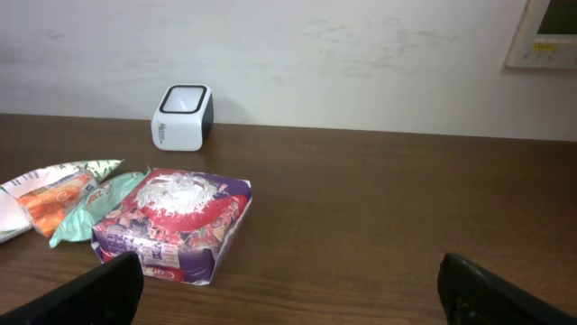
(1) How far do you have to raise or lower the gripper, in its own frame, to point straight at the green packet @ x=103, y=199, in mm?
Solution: down: 107 mm
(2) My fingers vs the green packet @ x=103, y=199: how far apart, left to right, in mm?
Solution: left: 212 mm
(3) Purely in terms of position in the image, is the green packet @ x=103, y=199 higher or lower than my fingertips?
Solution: higher
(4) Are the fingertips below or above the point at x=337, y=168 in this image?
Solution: below
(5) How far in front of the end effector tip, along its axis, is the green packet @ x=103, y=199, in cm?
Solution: 21.3 cm
